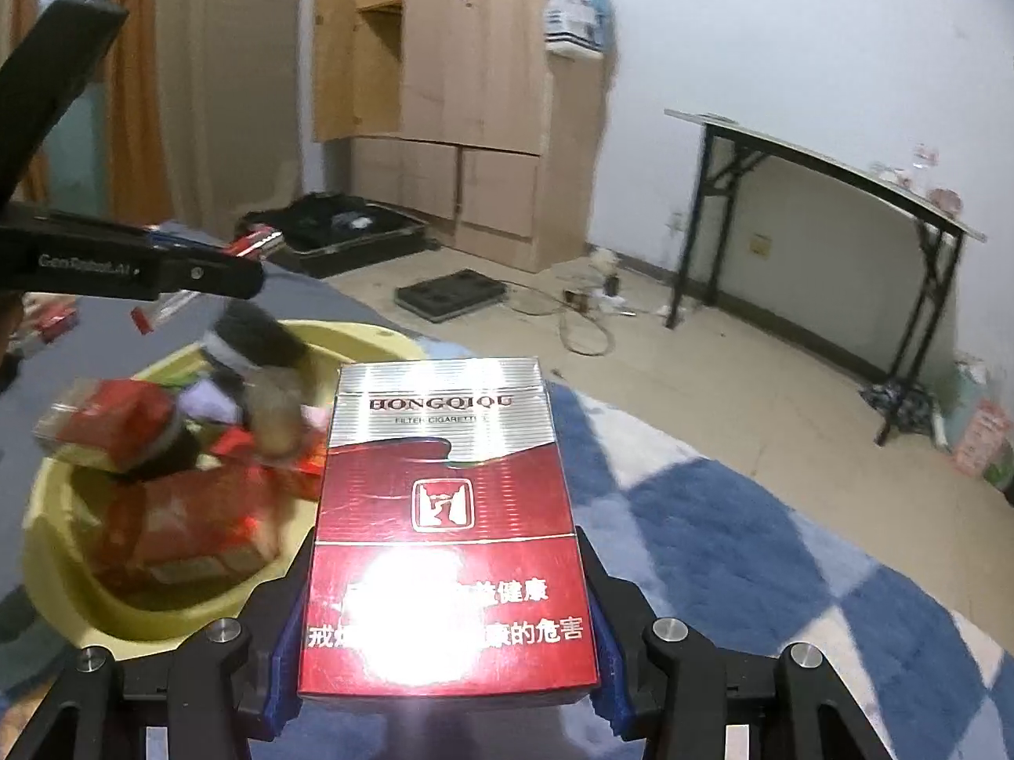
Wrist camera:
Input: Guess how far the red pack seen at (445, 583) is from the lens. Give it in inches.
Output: Approximately 3.7 inches.
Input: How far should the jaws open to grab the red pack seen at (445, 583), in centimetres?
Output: Around 5.6 centimetres, I'd say.
